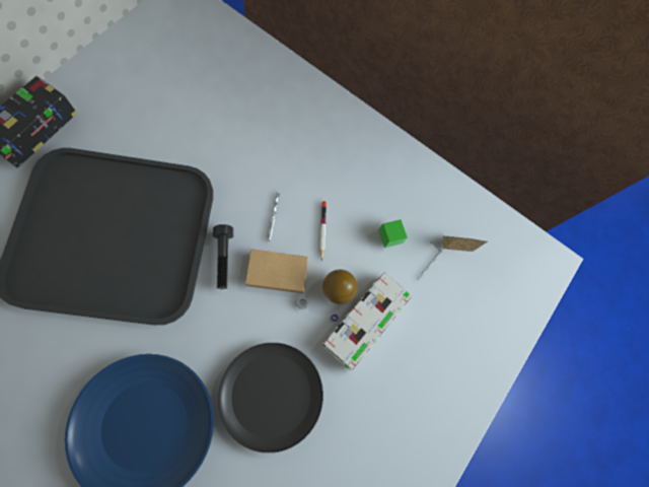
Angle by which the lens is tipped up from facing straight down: 18°
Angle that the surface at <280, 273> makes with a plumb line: 90°
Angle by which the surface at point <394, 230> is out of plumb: 90°
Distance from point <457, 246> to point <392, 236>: 105 mm
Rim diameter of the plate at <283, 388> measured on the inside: 138 mm
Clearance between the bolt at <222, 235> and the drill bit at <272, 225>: 49 mm
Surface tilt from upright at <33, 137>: 0°
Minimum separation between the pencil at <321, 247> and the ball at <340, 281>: 28 mm
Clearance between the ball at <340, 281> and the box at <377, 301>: 9 mm
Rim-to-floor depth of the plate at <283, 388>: 11 mm
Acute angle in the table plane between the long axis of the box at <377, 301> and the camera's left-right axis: 49°
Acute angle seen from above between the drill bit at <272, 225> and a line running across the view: 81°
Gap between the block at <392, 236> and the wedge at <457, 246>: 66 mm
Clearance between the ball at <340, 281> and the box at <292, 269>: 26 mm
